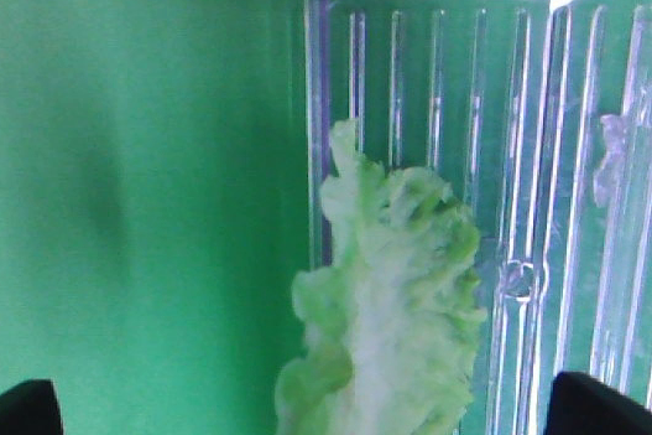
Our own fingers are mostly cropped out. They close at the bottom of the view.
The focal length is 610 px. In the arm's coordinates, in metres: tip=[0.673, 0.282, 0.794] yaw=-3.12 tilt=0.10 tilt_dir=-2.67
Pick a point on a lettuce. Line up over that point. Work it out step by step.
Lettuce: at (375, 398)
Going straight down, the gripper lands at: (302, 420)
Error right in the image ≈ 0.026 m
Error up in the image ≈ -0.021 m, after correcting for the viewing angle (in raw pixels, the point is above the landing spot)
Image right, in the arm's axes = (cos(yaw), sin(yaw)) = (cos(-3.12), sin(-3.12)) = (-1.000, -0.022)
Image up, in the arm's axes = (-sin(yaw), cos(yaw)) = (0.022, -1.000)
Move = error right · image right + error up · image up = 0.026 · (-1.000, -0.022) + (-0.021) · (0.022, -1.000) = (-0.026, 0.020) m
Target = tip + move = (0.673, 0.282) + (-0.026, 0.020) = (0.647, 0.302) m
Length of the move = √((-0.026)² + 0.020²) = 0.033 m
Lined up to begin with (within 0.02 m)? 0.033 ≥ 0.02, so no
